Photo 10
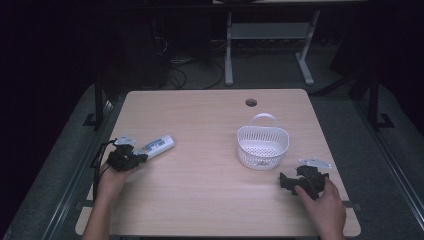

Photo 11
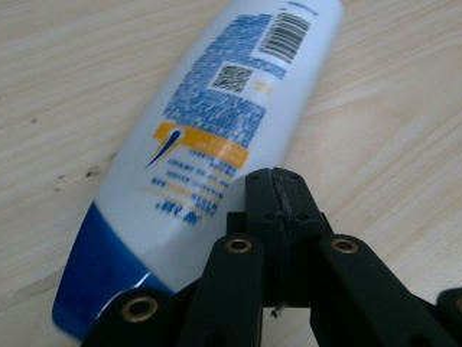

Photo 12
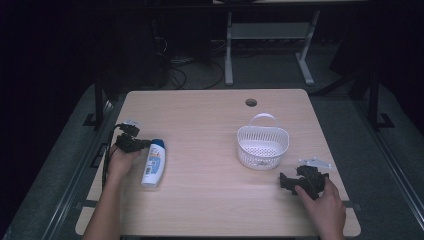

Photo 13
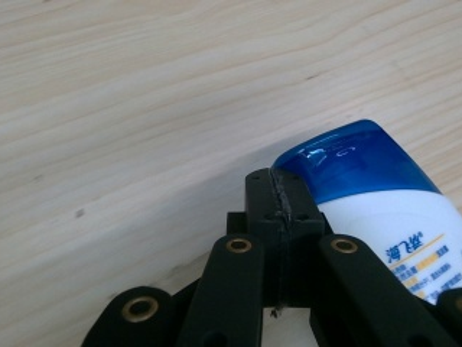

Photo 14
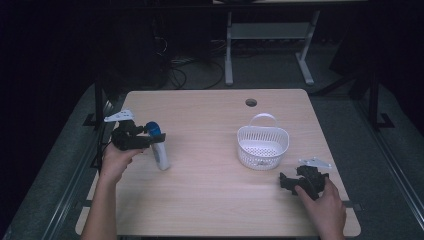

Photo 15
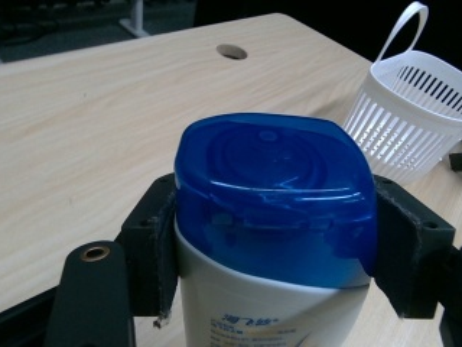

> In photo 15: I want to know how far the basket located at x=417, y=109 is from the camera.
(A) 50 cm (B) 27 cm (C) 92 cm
B
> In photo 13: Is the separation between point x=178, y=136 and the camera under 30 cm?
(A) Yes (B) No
A
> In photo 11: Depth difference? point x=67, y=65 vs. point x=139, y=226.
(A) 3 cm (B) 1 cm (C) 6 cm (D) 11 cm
C
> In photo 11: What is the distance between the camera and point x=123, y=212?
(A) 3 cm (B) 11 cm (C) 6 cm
B
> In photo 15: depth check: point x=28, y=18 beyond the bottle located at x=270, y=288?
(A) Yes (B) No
A
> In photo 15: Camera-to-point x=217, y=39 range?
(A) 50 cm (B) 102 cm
A
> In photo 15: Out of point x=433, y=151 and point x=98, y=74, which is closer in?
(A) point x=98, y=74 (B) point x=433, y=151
B
